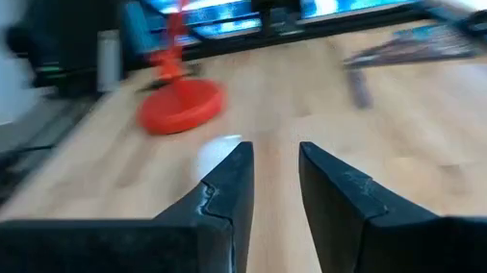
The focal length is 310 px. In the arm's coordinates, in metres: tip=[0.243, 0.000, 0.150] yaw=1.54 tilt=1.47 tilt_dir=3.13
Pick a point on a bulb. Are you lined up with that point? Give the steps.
Bulb: pixel (217, 151)
Where the gripper would land if lowered straight down: below the picture
Offset right in the picture ≈ -0.080 m
Offset up in the picture ≈ 0.244 m
Picture right, in the arm's axes = (cos(yaw), sin(yaw)) = (cos(1.54), sin(1.54)) = (0.031, 1.000)
Picture up, in the arm's axes = (-sin(yaw), cos(yaw)) = (-1.000, 0.031)
Move = offset right × picture right + offset up × picture up = -0.080 × (0.031, 1.000) + 0.244 × (-1.000, 0.031) = (-0.246, -0.072) m
Target = tip + move = (0.243, 0.000) + (-0.246, -0.072) = (-0.003, -0.072) m
Length of the move = √((-0.246)² + (-0.072)²) = 0.256 m
Lined up (within 0.02 m)? 0.256 ≥ 0.02, so no
